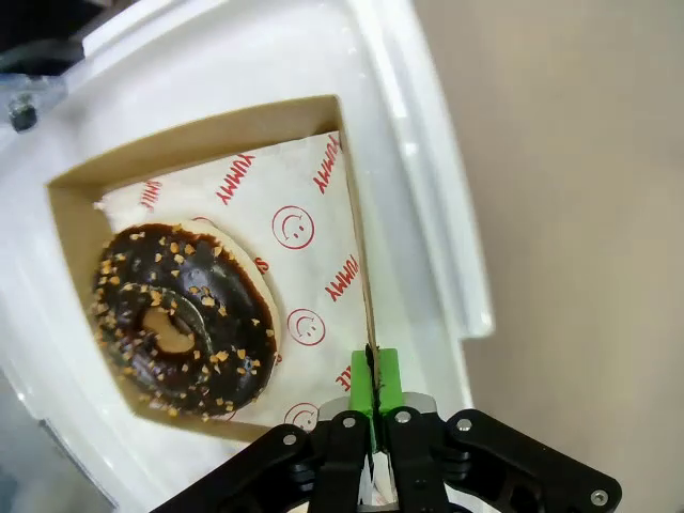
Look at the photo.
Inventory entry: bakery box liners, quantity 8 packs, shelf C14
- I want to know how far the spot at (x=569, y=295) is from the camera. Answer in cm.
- About 19.3cm from the camera.
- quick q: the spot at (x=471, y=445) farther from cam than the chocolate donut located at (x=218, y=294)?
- No
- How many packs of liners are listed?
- 8 packs
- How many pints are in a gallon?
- 8 pints
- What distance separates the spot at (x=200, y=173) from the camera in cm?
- Its depth is about 16.7cm.
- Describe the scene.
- A gripper with green pads is holding the edge of an open cardboard box that sits in a white plastic bin. The box is lined with printed paper and holds a dark-glazed donut with crumbly bits on top. A plain beige surface is visible to the right.
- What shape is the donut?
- A round ring
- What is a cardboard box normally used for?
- It is used for holding, carrying or storing items.
